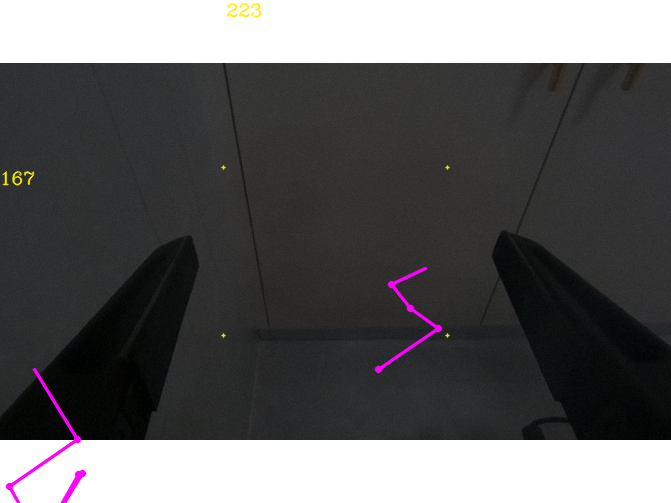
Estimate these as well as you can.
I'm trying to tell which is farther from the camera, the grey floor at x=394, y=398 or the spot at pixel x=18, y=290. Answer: The grey floor at x=394, y=398
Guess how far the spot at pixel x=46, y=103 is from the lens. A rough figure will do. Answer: 8 in
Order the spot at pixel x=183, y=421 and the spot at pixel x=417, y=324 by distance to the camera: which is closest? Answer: The spot at pixel x=183, y=421
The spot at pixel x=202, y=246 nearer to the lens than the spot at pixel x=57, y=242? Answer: No
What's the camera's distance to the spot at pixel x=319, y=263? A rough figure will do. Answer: 26 in
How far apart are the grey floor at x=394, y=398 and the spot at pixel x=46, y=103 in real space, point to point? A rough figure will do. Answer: 29 in
